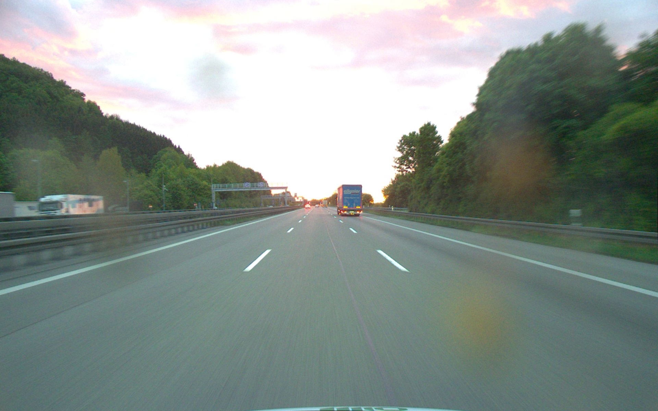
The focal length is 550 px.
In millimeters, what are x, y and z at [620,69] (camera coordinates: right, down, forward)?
(17423, -7712, 33646)

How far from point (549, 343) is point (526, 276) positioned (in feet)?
20.5

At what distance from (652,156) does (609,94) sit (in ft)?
30.3

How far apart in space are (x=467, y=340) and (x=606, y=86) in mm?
29081

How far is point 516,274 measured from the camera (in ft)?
41.4

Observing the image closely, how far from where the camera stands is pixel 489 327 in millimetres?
7168

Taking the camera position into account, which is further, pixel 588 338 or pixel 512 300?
pixel 512 300

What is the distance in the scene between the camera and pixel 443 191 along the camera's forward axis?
60321 mm

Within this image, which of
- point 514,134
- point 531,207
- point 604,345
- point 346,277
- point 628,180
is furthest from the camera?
point 514,134

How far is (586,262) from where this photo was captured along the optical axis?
14875 mm

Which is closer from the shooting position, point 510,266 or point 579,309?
point 579,309

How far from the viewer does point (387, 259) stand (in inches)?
639

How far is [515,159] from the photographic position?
116 feet

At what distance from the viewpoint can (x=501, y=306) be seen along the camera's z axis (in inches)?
341

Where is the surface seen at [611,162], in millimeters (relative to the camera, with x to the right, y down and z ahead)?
(13205, -1815, 26355)

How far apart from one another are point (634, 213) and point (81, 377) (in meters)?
23.8

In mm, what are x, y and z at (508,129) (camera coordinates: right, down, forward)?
(10733, -4257, 34117)

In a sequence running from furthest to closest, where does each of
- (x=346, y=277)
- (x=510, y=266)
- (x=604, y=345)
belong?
(x=510, y=266), (x=346, y=277), (x=604, y=345)

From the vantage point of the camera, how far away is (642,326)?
7.25 metres

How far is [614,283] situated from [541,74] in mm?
23845

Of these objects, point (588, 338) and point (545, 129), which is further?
point (545, 129)

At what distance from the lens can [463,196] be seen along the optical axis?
5147 centimetres

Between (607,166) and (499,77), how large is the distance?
1160 cm
